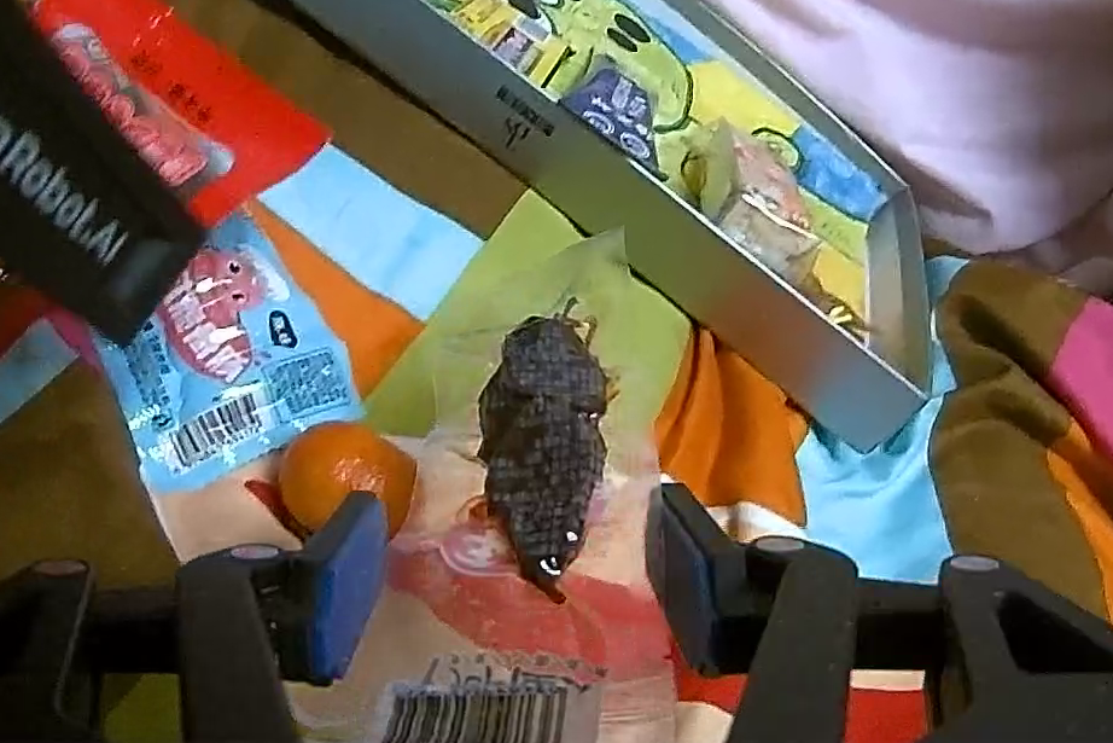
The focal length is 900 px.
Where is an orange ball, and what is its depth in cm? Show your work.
Position in the image: (328, 462)
Edges: (279, 475), (415, 481)
Apparent size = sqrt((415 - 279)^2 + (481 - 475)^2) = 136 px
Actual size: about 3.4 cm
Distance from the camera = focal length * actual size / apparent size = 900 * 3.4 / 136 = 22.5 cm
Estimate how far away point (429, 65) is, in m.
0.311
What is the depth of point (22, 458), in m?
0.175
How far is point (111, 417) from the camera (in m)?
0.204
